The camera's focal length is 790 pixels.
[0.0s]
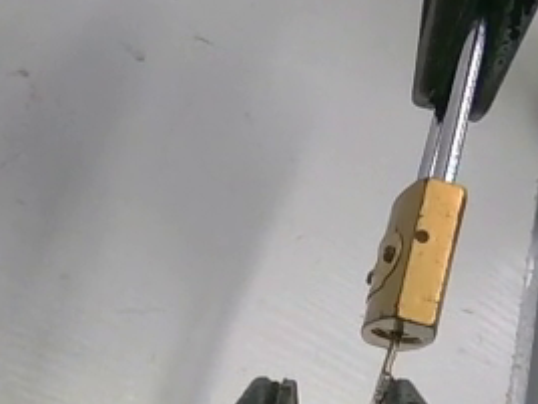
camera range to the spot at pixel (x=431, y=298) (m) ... 0.130
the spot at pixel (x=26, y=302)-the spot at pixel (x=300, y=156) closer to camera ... spot at pixel (x=26, y=302)
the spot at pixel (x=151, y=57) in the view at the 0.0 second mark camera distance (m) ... 0.300
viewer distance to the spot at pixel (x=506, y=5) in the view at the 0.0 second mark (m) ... 0.149
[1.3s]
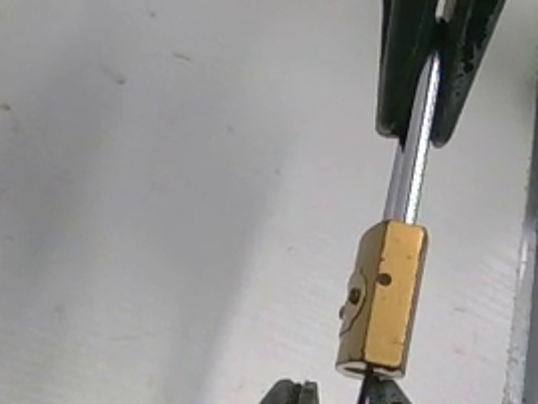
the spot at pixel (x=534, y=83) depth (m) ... 0.407
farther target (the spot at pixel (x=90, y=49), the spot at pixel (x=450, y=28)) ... spot at pixel (x=90, y=49)
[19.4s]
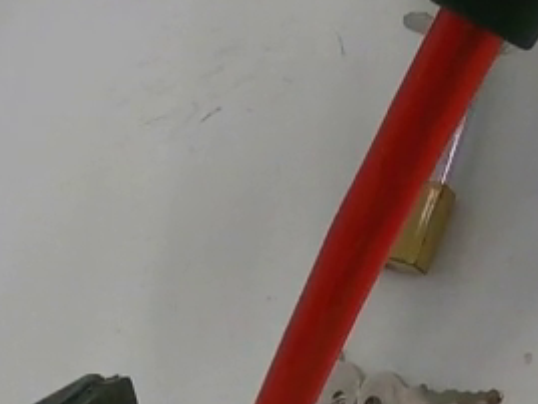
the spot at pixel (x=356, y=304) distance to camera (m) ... 0.150
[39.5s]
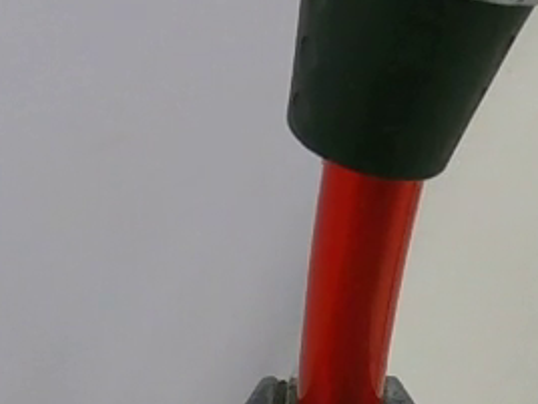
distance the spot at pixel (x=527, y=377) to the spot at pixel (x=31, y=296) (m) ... 0.329
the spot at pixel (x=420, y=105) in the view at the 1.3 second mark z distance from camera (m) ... 0.155
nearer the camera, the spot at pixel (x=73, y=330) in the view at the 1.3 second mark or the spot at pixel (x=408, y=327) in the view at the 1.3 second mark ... spot at pixel (x=408, y=327) in the view at the 1.3 second mark
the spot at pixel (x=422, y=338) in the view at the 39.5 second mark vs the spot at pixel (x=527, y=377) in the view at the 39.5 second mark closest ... spot at pixel (x=527, y=377) in the view at the 39.5 second mark
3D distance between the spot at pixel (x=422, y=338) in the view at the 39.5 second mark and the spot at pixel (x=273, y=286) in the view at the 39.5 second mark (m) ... 0.137
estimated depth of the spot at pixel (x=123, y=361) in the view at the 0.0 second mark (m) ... 0.241
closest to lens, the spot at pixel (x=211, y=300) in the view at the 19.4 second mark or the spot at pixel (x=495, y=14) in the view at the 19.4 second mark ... spot at pixel (x=495, y=14) in the view at the 19.4 second mark
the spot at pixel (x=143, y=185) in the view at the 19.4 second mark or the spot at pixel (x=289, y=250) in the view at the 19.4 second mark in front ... spot at pixel (x=289, y=250) in the view at the 19.4 second mark
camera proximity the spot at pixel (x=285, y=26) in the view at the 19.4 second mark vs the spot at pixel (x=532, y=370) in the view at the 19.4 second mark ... spot at pixel (x=532, y=370) in the view at the 19.4 second mark
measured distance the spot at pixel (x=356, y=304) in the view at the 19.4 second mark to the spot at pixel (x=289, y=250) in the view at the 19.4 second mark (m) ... 0.123
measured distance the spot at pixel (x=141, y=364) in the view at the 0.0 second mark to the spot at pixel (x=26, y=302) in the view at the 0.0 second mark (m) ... 0.038
